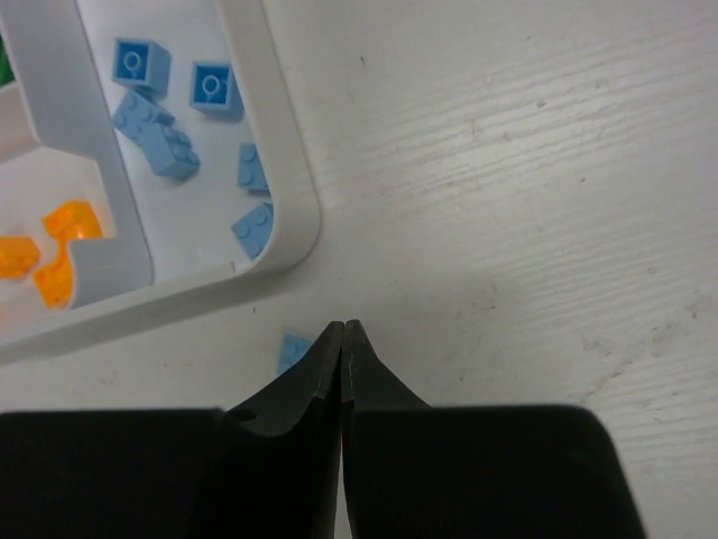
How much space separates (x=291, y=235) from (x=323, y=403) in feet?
0.214

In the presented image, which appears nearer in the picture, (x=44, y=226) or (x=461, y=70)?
(x=461, y=70)

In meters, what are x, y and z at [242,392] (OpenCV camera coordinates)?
(-0.047, 0.047, 0.176)

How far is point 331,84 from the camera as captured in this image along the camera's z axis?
6.27 inches

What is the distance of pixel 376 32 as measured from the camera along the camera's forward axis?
0.155 m

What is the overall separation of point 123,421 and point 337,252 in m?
0.132

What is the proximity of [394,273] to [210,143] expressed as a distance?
8.5cm

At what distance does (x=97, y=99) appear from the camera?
169mm

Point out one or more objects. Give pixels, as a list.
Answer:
- loose blue brick [294,350]

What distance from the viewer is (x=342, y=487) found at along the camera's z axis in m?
0.054

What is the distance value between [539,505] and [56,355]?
21.9cm

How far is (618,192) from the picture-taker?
14.4cm

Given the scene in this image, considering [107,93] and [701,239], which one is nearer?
[701,239]

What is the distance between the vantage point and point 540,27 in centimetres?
14.5

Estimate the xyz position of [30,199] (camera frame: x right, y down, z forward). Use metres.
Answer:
(-0.138, -0.031, 0.183)

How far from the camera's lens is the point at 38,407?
19.6 centimetres

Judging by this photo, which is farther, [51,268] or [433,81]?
[51,268]

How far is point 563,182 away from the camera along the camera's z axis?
0.147 meters
